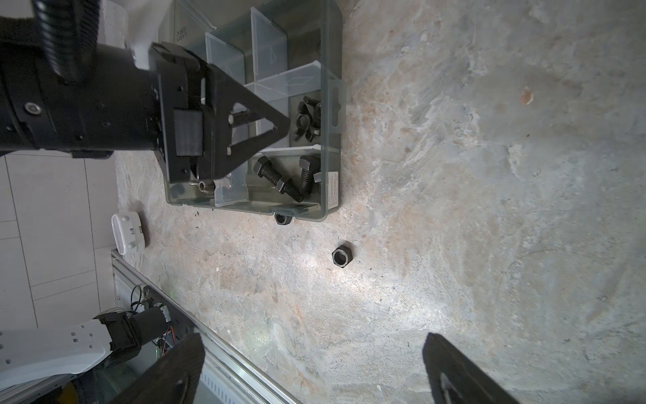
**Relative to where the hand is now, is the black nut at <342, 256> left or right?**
Right, no doubt.

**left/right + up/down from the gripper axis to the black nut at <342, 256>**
It's 0.038 metres to the right and 0.071 metres down.

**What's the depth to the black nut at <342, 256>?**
About 0.267 metres from the camera.

